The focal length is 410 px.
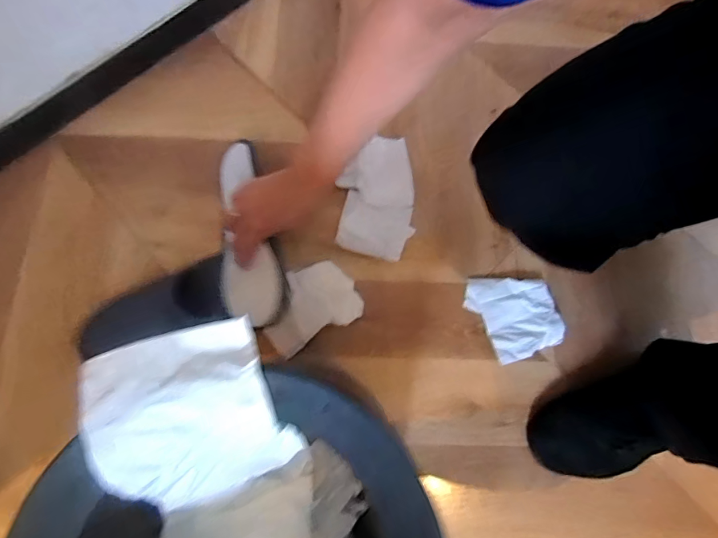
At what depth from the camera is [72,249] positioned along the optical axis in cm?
59.1

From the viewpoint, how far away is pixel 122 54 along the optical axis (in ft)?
2.11

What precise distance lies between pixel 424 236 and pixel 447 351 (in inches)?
6.88

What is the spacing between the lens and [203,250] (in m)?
0.59

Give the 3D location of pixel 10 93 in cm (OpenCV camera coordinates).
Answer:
(-63.9, -32.2, 74.4)

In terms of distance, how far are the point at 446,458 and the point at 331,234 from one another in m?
0.35

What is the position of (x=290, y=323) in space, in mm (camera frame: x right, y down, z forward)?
(-92, 74, 544)

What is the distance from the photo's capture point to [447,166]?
0.64 m

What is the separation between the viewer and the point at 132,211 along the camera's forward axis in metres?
0.61

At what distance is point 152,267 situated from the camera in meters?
0.59

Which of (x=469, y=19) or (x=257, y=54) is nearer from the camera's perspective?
(x=469, y=19)

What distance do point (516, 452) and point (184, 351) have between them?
481 millimetres

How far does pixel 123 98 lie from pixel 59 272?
0.29 metres

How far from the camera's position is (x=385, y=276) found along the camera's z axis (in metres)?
0.60

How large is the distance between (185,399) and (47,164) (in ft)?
2.01

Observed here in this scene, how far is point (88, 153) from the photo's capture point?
0.63m

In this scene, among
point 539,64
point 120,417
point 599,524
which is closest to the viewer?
point 120,417

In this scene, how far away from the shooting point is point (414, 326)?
581mm

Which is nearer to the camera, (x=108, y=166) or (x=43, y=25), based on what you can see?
(x=108, y=166)

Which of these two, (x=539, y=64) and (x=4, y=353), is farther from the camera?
(x=539, y=64)

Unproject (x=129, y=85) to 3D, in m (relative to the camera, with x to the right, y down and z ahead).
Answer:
(-0.380, -0.304, 0.671)

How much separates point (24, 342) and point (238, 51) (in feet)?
1.83

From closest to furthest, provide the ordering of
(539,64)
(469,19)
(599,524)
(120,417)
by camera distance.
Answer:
(120,417) → (469,19) → (599,524) → (539,64)
